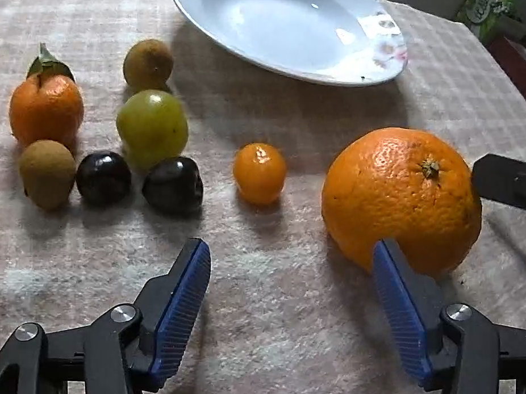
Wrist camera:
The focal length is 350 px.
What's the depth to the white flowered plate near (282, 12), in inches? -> 10.5
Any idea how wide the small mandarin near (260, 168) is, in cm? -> 2.4
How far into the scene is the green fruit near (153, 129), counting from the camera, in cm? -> 13.8
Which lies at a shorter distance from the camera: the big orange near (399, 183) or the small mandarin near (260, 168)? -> big orange
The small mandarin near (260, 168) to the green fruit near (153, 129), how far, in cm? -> 4.9
